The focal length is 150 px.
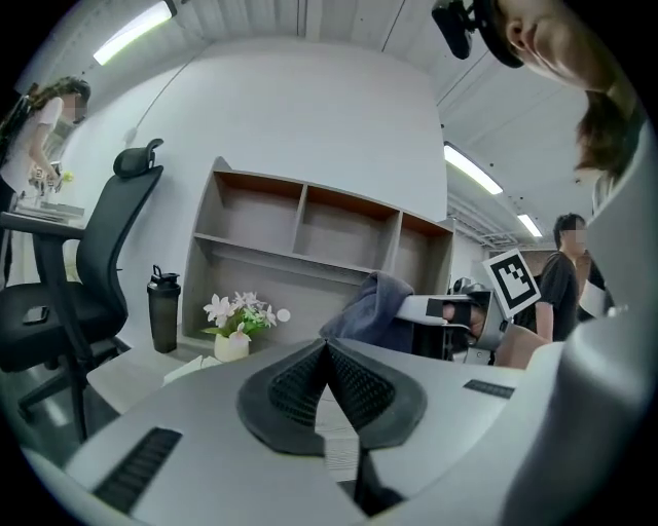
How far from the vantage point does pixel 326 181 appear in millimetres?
562

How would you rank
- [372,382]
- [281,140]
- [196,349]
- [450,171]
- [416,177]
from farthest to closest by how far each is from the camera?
[450,171], [416,177], [281,140], [196,349], [372,382]

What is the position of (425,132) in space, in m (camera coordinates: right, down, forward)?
(0.548, -0.730, 0.619)

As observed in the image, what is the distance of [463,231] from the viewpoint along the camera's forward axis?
1861 millimetres

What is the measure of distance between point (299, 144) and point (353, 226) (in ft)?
1.368

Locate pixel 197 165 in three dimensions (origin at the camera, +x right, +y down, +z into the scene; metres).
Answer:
(-0.563, -0.427, 0.496)

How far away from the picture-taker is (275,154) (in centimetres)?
53.8

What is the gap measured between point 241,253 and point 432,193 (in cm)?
86.6

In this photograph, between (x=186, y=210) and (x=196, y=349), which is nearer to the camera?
(x=196, y=349)

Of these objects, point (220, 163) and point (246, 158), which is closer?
point (220, 163)

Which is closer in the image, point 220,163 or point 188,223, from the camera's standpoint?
point 220,163

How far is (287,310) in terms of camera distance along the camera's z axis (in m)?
0.544

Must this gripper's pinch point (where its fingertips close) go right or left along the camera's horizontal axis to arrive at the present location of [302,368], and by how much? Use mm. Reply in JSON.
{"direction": "left", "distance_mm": 21}

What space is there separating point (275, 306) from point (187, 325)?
312 mm

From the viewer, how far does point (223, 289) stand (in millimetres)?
509

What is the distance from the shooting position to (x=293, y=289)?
0.544 meters

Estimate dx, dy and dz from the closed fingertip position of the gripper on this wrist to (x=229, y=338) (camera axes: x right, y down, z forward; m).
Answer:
(-0.253, 0.139, 0.223)

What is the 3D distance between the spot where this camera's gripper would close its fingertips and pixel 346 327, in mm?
89

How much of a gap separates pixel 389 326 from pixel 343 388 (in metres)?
0.101

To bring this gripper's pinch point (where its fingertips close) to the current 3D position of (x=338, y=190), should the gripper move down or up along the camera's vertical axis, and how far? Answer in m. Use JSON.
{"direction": "up", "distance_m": 0.267}

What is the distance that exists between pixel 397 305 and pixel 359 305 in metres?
0.053

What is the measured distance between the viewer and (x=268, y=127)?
0.532 meters

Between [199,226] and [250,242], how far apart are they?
0.591 feet

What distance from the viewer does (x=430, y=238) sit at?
60.8 cm

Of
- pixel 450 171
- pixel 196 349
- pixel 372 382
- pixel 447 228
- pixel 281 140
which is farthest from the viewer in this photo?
pixel 450 171

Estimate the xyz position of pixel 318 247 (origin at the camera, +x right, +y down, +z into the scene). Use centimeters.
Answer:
(-3.0, -5.8, 55.9)

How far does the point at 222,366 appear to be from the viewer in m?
0.061
